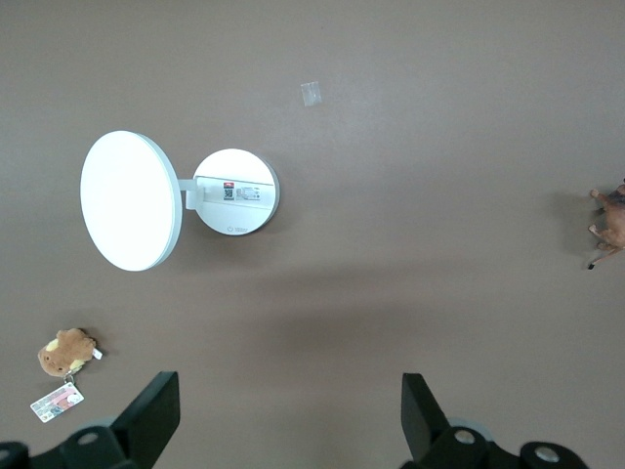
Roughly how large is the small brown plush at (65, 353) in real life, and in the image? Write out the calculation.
Physical span ≈ 7.7 cm
Edges: (47, 372), (85, 334)
Apparent span = √((85 - 47)² + (372 - 334)²) = 54 px
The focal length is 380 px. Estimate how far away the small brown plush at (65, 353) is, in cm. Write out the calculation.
Depth = focal length · physical span / apparent span = 380 · 7.7 / 54 = 54.2 cm
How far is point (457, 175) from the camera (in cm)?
52.7
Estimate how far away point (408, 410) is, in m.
0.138
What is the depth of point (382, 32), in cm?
50.4
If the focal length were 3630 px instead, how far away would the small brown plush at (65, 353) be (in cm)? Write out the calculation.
Depth = focal length · physical span / apparent span = 3630 · 7.7 / 54 = 517.6 cm
